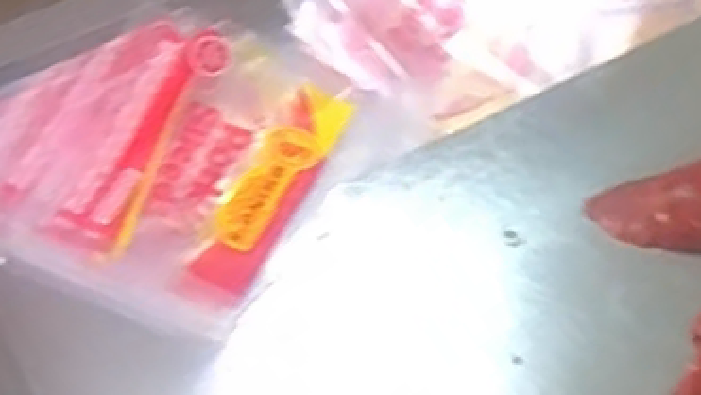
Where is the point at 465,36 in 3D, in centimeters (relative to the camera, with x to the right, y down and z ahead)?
(6.7, -9.2, 61.1)

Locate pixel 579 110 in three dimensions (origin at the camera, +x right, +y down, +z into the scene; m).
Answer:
(0.099, -0.038, 0.451)

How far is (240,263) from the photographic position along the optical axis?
0.549 meters

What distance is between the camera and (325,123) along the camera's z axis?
0.583m

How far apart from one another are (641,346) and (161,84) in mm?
302

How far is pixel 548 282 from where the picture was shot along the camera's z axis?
1.363 ft

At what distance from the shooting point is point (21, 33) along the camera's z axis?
630 mm

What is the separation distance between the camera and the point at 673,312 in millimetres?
405

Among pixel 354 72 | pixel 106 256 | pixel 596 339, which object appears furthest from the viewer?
pixel 354 72

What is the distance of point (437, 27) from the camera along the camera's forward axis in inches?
24.29

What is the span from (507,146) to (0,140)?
283 millimetres

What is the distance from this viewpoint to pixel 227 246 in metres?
0.551

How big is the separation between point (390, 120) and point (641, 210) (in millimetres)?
194

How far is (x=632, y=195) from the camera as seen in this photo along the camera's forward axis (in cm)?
42.0

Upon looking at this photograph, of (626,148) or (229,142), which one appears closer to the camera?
(626,148)

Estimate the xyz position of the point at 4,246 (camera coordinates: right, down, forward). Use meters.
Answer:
(-0.174, 0.026, 0.554)

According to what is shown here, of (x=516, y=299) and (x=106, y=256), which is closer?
(x=516, y=299)

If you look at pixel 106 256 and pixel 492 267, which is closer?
pixel 492 267

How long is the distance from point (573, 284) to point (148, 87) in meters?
0.272

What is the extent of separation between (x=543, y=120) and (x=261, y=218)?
17.9 cm

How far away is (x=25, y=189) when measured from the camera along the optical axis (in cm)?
57.2

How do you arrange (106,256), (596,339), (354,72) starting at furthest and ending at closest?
1. (354,72)
2. (106,256)
3. (596,339)

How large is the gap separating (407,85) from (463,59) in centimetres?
4.4
